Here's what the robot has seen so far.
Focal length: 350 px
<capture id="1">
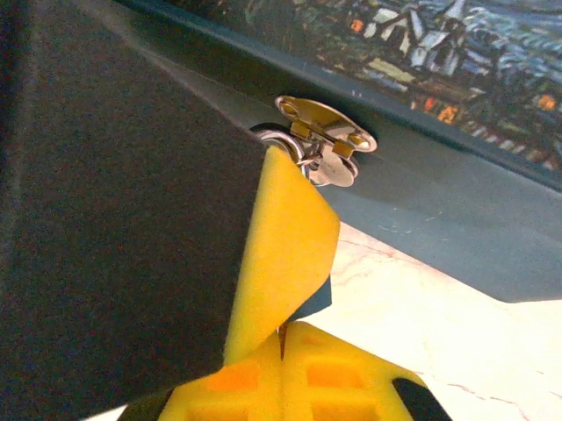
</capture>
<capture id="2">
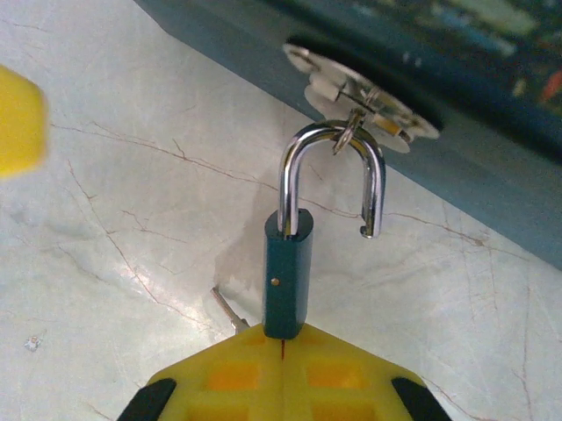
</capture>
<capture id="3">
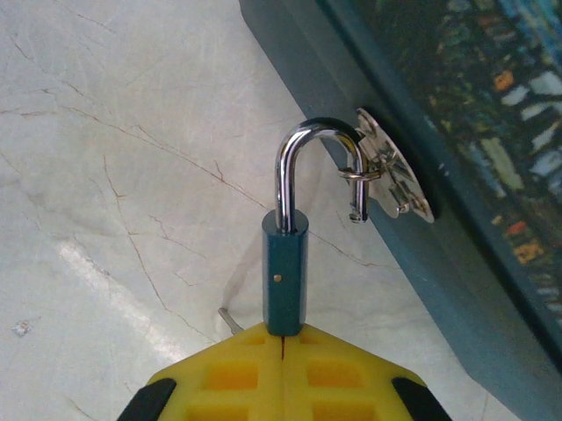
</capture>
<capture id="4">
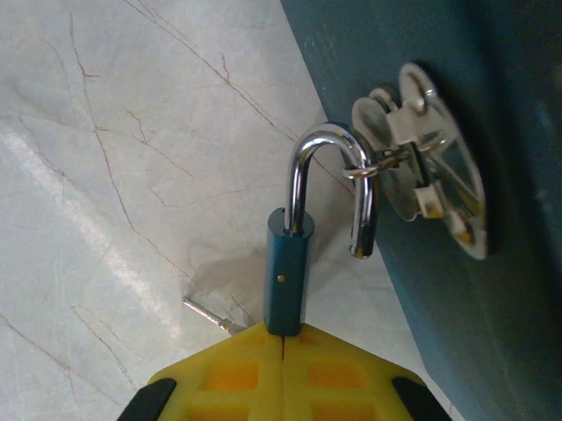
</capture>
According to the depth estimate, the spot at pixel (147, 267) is 10.4 centimetres from the camera.
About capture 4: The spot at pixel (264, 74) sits 9.7 centimetres from the camera.
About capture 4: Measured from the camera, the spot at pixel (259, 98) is 9.8 centimetres away.
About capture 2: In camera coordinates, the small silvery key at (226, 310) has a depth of 11.6 centimetres.
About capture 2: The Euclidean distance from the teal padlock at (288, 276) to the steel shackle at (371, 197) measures 2.4 centimetres.
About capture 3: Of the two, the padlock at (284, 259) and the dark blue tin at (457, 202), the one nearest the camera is the dark blue tin.
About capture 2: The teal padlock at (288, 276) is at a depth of 7.4 centimetres.
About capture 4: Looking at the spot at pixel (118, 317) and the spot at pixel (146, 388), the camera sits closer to the spot at pixel (146, 388).
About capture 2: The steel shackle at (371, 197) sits 6.8 centimetres from the camera.
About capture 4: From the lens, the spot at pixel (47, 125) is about 9.7 centimetres away.
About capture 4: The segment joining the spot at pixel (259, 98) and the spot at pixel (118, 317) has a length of 7.9 centimetres.
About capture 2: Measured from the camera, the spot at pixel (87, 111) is 12.3 centimetres away.
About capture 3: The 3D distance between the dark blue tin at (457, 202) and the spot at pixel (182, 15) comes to 12.3 centimetres.
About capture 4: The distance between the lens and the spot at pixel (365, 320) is 10.9 centimetres.
